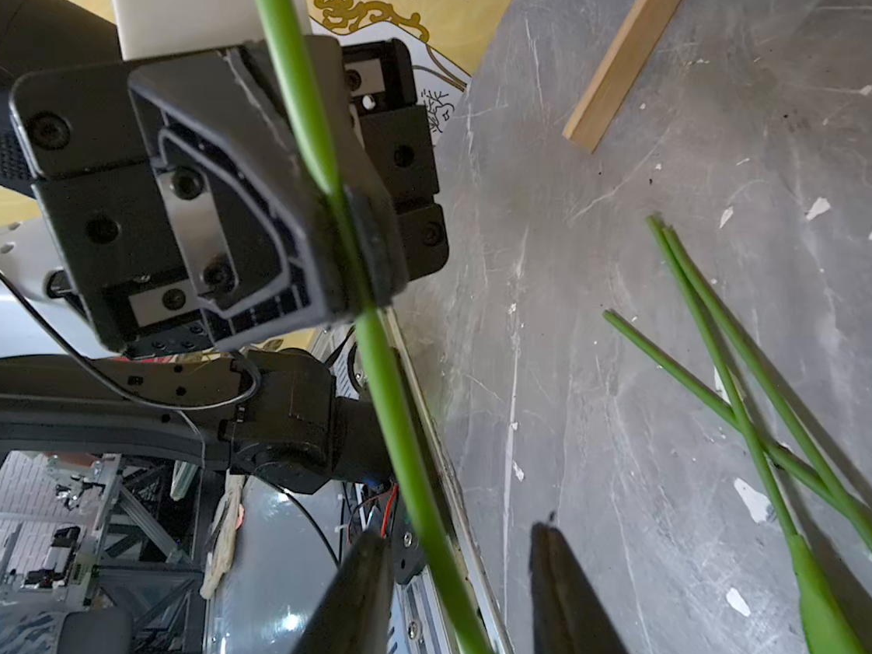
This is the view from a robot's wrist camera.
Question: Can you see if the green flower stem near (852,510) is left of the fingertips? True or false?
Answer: false

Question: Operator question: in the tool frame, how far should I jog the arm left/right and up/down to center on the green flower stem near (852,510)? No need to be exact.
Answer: 14 centimetres right and 7 centimetres down.

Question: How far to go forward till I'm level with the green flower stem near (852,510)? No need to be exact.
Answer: Approximately 7 centimetres.

